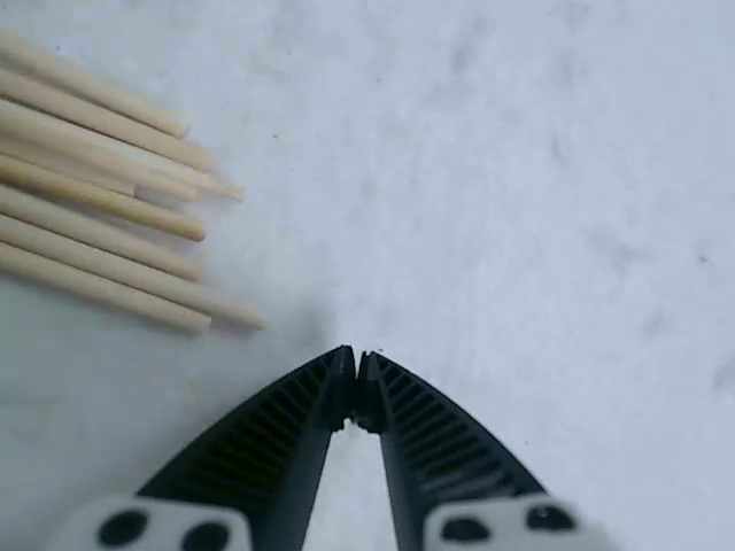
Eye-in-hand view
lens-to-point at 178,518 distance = 0.073m
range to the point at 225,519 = 0.073m
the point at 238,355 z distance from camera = 0.137m
